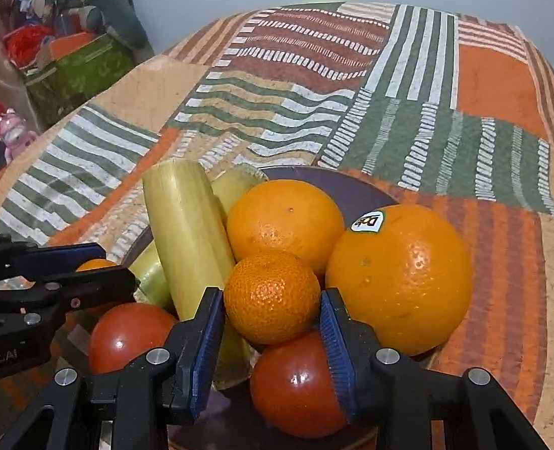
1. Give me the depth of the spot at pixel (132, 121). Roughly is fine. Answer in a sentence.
I'd estimate 33 cm.
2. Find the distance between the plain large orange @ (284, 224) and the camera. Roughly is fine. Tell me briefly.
About 15 cm from the camera.
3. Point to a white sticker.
(368, 223)
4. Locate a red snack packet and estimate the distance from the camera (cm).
I can't answer that: there isn't a red snack packet in the photo.
